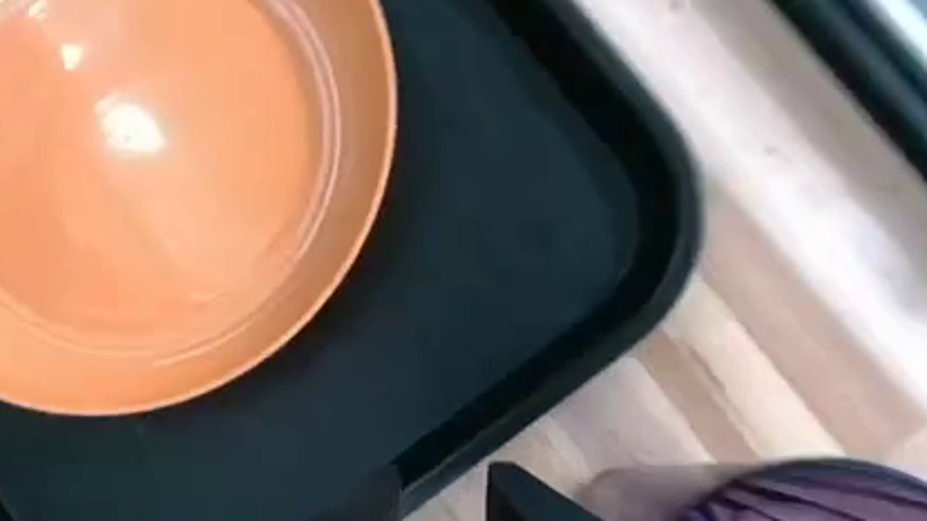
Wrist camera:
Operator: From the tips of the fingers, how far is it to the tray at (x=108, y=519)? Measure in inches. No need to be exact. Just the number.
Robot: 10
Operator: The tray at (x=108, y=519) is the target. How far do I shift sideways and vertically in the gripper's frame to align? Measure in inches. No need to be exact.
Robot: left 5 and down 5
